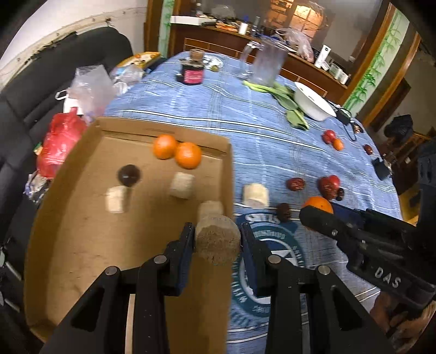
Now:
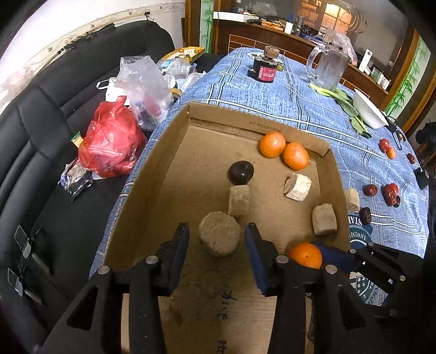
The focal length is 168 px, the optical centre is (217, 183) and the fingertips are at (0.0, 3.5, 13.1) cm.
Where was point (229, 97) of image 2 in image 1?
[141, 106]
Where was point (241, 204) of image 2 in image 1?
[114, 202]
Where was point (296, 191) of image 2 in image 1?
[176, 189]
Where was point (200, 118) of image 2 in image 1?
[109, 130]
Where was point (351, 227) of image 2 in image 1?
[261, 225]
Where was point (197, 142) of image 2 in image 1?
[104, 150]
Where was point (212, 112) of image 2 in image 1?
[116, 123]
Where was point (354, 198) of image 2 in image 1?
[257, 194]
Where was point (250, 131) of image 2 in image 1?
[148, 136]
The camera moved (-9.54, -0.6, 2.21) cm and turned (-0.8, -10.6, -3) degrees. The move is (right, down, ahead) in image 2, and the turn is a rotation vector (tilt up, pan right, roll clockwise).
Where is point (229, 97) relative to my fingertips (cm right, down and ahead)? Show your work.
In image 1: (141, 106)
Lens distortion: too large to triangulate
Depth ≈ 24.1 cm
Right of the camera ≈ 2.0 cm
Down from the camera ≈ -13.7 cm
From the fingertips = (right, down, depth) - fingertips = (2.0, -13.7, 24.1) - (0.0, 3.5, 13.1) = (2.0, -17.2, 11.0) cm
If I closed now, would that point be between the fingertips? no
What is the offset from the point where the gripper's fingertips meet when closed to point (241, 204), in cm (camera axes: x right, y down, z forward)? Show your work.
In image 1: (114, 202)
Lens distortion: too large to triangulate
Depth ≈ 14.0 cm
Right of the camera = (x - centre x) · depth / focal length = (241 - 217) · 14.0 / 168 = 2.0 cm
Down from the camera = (y - centre y) · depth / focal length = (204 - 183) · 14.0 / 168 = 1.8 cm
From the fingertips = (right, down, depth) - fingertips = (2.0, 1.8, 14.0) - (0.0, 3.5, 13.1) = (2.0, -1.7, 0.9) cm
If I closed now, would that point be between the fingertips? maybe
